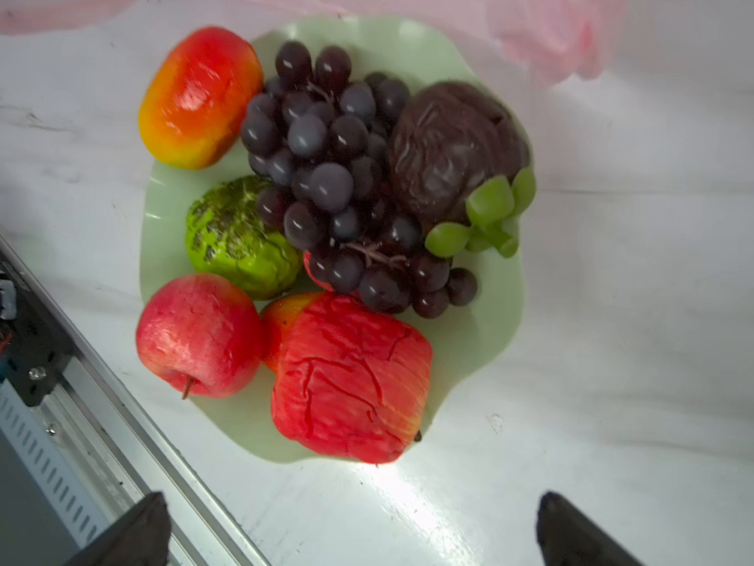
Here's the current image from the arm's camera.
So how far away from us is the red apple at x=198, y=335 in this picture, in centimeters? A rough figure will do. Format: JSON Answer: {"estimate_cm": 17}
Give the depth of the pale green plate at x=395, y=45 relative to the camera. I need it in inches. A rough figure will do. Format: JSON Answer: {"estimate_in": 8}
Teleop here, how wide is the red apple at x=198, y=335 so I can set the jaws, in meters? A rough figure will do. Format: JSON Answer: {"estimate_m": 0.06}
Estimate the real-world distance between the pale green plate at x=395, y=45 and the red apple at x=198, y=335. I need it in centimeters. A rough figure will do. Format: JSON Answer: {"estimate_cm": 17}
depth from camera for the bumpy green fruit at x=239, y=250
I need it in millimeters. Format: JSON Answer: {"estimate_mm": 198}
